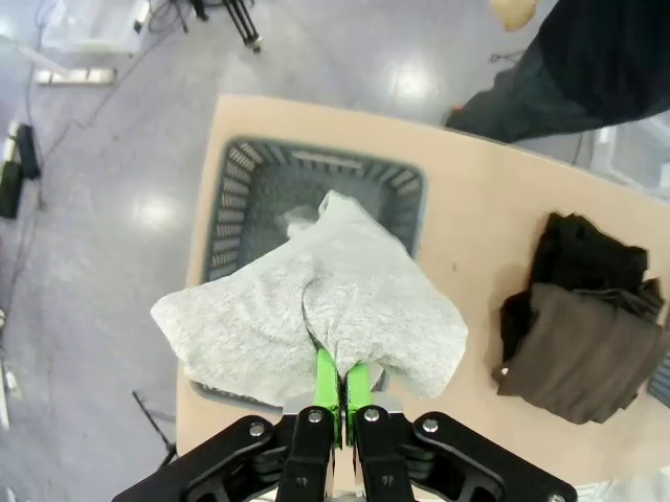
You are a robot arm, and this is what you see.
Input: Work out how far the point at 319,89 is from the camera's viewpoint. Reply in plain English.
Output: From the viewpoint of this photo, the point at 319,89 is 1.33 m away.
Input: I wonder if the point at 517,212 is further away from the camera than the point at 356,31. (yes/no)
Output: no
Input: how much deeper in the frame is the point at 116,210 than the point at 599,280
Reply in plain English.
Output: Compared with the point at 599,280, the point at 116,210 is farther from the lens by 0.93 m.
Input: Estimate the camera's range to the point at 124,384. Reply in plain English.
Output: In this image, the depth of the point at 124,384 is roughly 1.43 m.
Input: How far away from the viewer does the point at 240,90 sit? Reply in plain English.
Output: The depth at the point at 240,90 is 1.33 m.
